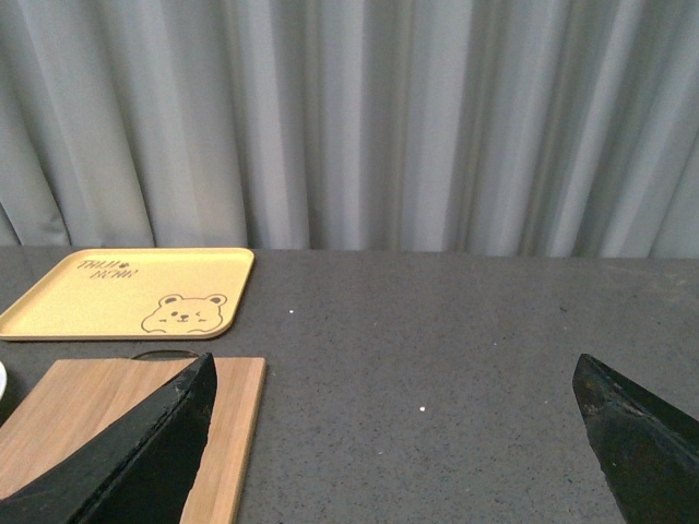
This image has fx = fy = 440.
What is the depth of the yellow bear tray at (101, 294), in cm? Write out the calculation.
Real size ≈ 30.8 cm
Edges: (24, 294), (241, 293)
Size in the image = √((241 − 24)² + (294 − 293)²) = 217 px
Distance from the camera = focal length × real size / size in the image = 440 × 30.8 / 217 = 62.5 cm
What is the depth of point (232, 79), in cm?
63.3
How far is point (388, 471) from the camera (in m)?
0.38
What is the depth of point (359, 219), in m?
0.72
